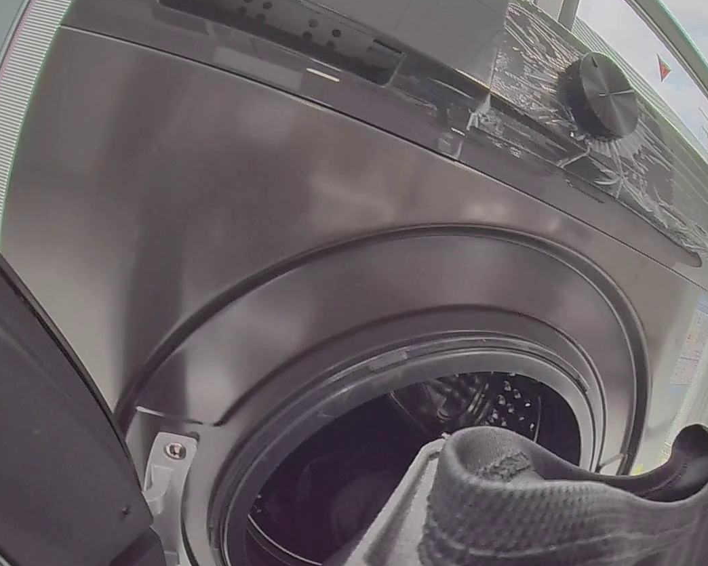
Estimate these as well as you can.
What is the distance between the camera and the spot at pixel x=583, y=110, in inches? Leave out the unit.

6.3

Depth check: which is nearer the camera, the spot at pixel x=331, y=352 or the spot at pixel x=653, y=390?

spot at pixel x=331, y=352

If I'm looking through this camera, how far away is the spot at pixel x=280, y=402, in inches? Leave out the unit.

7.4

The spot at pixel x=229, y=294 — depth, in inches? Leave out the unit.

6.7

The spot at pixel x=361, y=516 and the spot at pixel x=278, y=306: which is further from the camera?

spot at pixel x=361, y=516

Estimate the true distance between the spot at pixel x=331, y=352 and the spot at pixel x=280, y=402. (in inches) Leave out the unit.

1.5

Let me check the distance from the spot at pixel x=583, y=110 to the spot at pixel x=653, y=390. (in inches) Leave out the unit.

11.0

